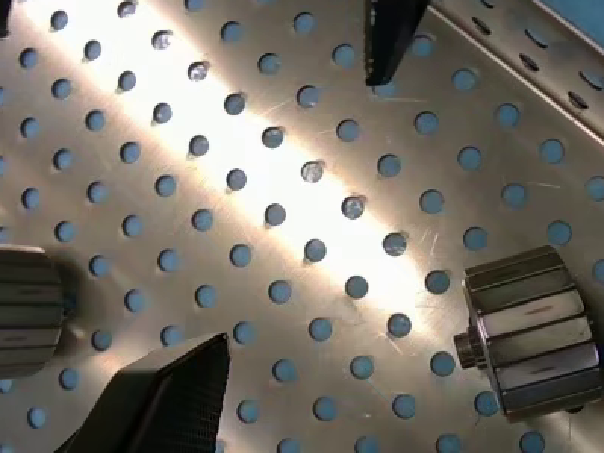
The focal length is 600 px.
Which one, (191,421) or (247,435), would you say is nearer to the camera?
(191,421)

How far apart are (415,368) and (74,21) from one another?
0.16 m

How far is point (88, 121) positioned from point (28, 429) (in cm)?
10.3

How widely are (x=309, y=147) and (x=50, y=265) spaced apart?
91mm

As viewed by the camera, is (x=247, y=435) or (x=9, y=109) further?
(x=9, y=109)

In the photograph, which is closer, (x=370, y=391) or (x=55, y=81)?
(x=370, y=391)

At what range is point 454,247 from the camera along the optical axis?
168 millimetres

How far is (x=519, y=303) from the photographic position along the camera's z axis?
0.13 meters

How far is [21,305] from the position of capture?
0.19 metres

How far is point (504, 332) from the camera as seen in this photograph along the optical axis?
131 mm

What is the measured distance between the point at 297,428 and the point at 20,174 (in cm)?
12.9

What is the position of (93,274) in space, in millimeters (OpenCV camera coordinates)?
(-67, 16, 201)

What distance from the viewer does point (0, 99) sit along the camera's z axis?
22.7 centimetres

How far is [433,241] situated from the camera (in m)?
0.17

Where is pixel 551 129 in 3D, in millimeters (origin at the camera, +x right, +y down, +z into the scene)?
(70, -27, 162)

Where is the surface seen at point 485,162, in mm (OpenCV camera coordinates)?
(52, -18, 167)

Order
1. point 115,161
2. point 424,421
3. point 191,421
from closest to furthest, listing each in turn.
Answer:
point 191,421 → point 424,421 → point 115,161

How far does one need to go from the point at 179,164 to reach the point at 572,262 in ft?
0.41

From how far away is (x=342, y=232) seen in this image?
0.587ft

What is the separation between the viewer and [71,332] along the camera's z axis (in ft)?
0.66

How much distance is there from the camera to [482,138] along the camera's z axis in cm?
16.9

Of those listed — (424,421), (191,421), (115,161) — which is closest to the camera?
(191,421)
